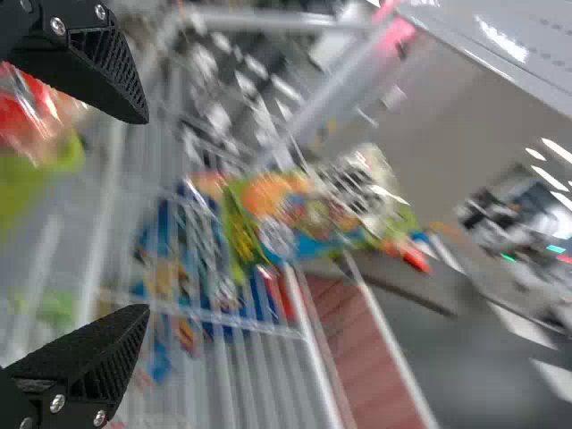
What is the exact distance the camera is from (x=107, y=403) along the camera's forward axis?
13.7cm

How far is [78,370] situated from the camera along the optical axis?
4.78 inches

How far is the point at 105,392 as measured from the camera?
0.444 ft

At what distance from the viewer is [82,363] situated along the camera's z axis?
126mm
